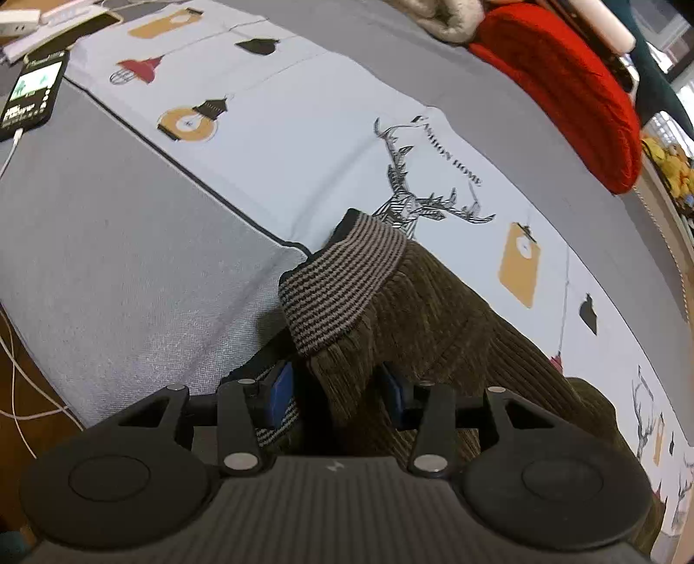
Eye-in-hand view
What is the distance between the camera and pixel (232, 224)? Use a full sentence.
The range from the camera to pixel (232, 224) is 23 centimetres.

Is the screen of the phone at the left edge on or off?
The screen is on.

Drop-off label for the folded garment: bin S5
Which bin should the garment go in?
bin S5

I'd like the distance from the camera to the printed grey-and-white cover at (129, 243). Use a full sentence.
The depth at the printed grey-and-white cover at (129, 243) is 20 centimetres.

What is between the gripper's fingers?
dark brown fabric with a ribbed band

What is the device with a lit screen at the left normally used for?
calls and messages

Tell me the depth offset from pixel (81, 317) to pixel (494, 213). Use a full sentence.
The range offset of pixel (494, 213) beyond pixel (81, 317) is 18 centimetres.

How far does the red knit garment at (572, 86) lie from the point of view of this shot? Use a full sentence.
The depth at the red knit garment at (572, 86) is 47 centimetres.

